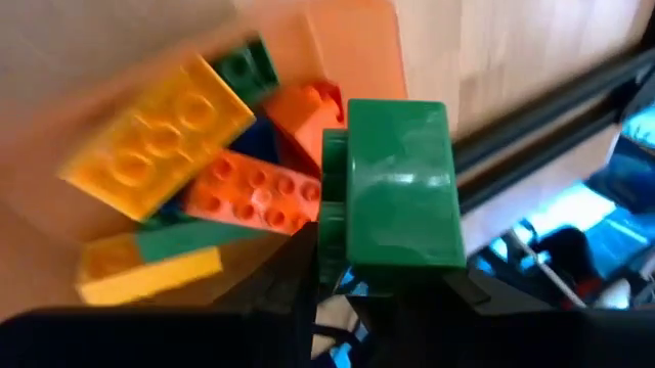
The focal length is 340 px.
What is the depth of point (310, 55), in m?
0.18
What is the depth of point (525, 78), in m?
0.28
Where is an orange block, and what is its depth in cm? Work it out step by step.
Position in the image: (256, 192)
Edges: (246, 225), (258, 161)
Span in pixels = sqrt((258 - 246)^2 + (225 - 161)^2) = 65 px
True span: about 3.0 cm
Depth = focal length * true span / span in pixels = 340 * 3.0 / 65 = 15.7 cm
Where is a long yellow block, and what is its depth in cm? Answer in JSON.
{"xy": [159, 129], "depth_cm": 12.4}
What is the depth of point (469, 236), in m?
0.36
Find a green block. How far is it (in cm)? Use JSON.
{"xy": [397, 184], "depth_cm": 7.2}
